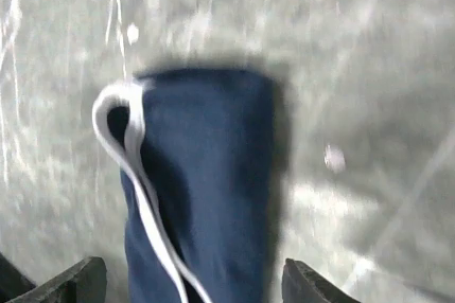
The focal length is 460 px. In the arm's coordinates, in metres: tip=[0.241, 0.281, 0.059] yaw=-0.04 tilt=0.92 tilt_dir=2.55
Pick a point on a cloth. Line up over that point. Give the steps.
Cloth: at (182, 120)
Going straight down, the gripper lands at: (284, 226)
Error right in the picture: about -0.039 m
Error up in the picture: about 0.036 m
Picture right, in the arm's axes = (cos(yaw), sin(yaw)) = (cos(-0.04), sin(-0.04)) = (0.999, -0.040)
Picture up, in the arm's axes = (-sin(yaw), cos(yaw)) = (0.040, 0.999)
Move = error right * picture right + error up * picture up = -0.039 * (0.999, -0.040) + 0.036 * (0.040, 0.999) = (-0.038, 0.038) m
New position = tip + move = (0.241, 0.281) + (-0.038, 0.038) = (0.203, 0.319) m
Distance to move = sqrt((-0.038)^2 + 0.038^2) = 0.054 m
Lined up before moving (within 0.02 m)? 0.054 >= 0.02, so no
